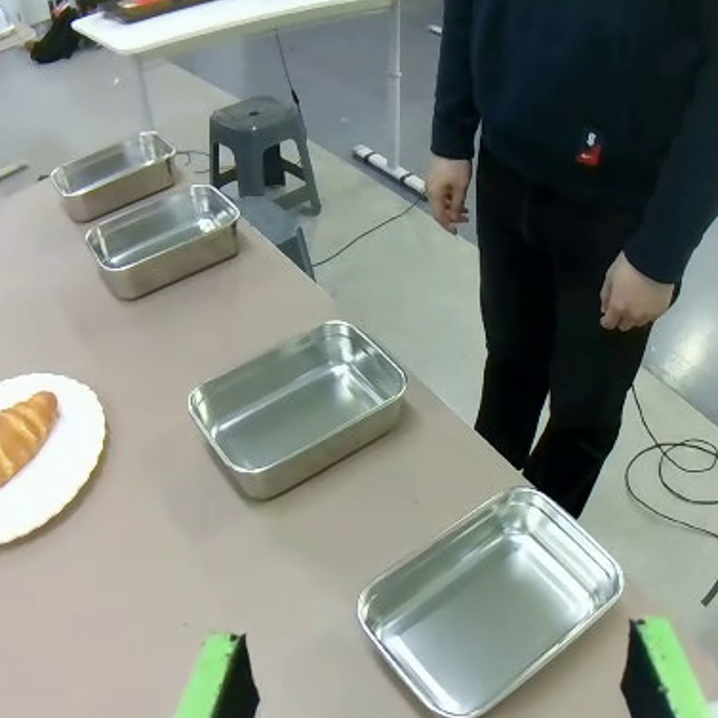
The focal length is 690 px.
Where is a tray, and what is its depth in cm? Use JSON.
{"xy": [471, 616], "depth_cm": 54.4}
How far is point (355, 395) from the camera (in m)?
0.681
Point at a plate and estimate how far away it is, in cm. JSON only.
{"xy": [56, 473], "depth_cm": 61.4}
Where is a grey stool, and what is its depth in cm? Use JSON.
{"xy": [252, 126], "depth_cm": 210.7}
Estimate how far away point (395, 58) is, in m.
2.367
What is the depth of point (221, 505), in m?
0.605
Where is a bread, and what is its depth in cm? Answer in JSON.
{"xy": [10, 435], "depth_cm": 61.1}
